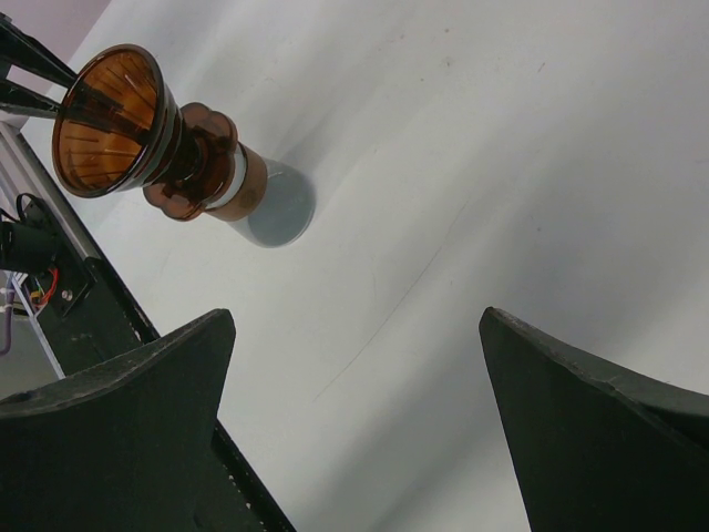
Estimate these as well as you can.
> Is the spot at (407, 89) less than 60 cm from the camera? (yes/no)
yes
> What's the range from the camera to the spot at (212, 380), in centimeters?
That's 13.0 cm.
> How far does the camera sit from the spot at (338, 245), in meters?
0.433 m from the camera.
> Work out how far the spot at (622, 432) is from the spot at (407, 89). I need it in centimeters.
42.1 cm
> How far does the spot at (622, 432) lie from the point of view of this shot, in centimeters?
7.1 cm.
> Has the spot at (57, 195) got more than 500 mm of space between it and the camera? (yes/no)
yes
